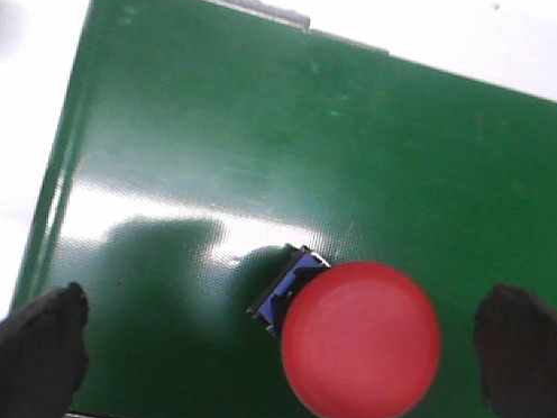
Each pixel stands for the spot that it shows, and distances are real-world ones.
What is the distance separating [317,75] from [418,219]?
66 millimetres

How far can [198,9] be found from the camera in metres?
0.197

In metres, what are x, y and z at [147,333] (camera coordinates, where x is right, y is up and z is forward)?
(-0.045, -0.043, 0.191)

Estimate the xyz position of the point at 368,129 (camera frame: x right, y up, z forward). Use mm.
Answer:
(34, 30, 207)

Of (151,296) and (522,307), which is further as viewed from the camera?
(151,296)

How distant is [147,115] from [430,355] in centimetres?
12.3

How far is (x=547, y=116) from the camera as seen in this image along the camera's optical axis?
0.218 metres

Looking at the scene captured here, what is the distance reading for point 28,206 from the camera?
250 mm

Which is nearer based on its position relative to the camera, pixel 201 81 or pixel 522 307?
pixel 522 307

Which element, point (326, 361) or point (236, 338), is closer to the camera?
point (326, 361)

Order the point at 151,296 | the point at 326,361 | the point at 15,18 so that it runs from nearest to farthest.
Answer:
the point at 326,361 < the point at 151,296 < the point at 15,18

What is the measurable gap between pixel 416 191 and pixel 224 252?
0.076m

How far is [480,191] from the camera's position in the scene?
0.213 m

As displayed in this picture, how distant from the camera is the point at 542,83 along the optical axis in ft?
0.933

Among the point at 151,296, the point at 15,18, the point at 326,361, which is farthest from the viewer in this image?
the point at 15,18

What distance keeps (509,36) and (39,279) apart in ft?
0.812

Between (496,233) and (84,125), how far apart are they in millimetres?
158

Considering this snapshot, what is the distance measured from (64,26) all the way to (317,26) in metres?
0.117

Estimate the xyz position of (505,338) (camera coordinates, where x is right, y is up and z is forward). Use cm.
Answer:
(3.9, -2.2, 9.6)

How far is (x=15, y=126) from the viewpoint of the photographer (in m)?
0.251

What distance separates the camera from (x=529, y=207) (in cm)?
21.6

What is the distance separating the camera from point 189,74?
0.645ft

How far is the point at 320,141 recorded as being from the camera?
0.204m
